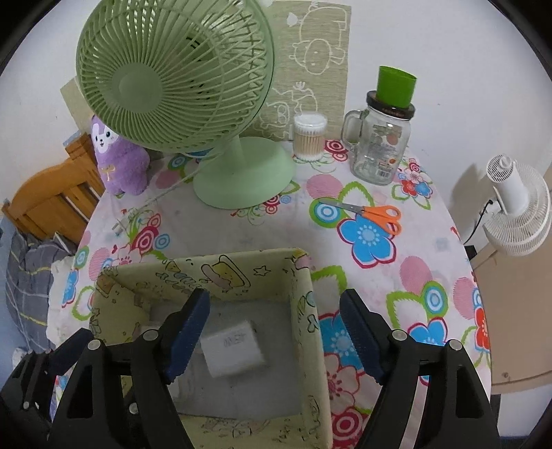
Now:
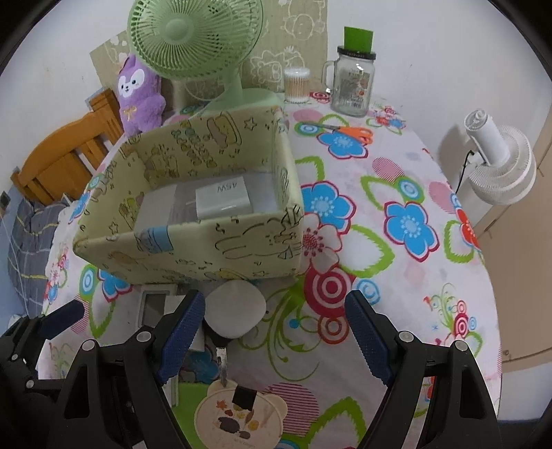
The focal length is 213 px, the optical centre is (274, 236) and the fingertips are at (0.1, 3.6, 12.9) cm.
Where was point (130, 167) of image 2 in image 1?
[116, 303]
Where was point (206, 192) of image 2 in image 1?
[212, 344]
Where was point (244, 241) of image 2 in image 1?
out of view
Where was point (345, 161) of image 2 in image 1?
[370, 270]
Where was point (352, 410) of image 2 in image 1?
out of view
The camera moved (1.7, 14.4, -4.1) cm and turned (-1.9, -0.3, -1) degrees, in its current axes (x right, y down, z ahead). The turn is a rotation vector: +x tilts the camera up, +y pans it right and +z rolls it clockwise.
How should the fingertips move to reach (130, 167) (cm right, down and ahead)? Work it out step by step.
Same point in image 1: (116, 303)
Lens distortion: too large to triangulate
Estimated depth: about 20.7 cm
Right of the camera: about -17.6 cm
Down from the camera: about -8.5 cm
Offset = (right, down, depth) - fingertips = (-17.6, -8.5, 20.7) - (0.1, 3.6, 12.9) = (-17.7, -12.1, 7.8) cm
Would closing now pinch that exact spot? no
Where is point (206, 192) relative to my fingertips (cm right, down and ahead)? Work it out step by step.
Same point in image 1: (212, 344)
Lens distortion: too large to triangulate
Estimated depth: about 21.8 cm
Right of the camera: about -7.3 cm
Down from the camera: about -4.8 cm
Offset = (right, down, depth) - fingertips = (-7.3, -4.8, 21.8) - (0.1, 3.6, 12.9) = (-7.4, -8.4, 8.9) cm
Would closing now pinch that exact spot? no
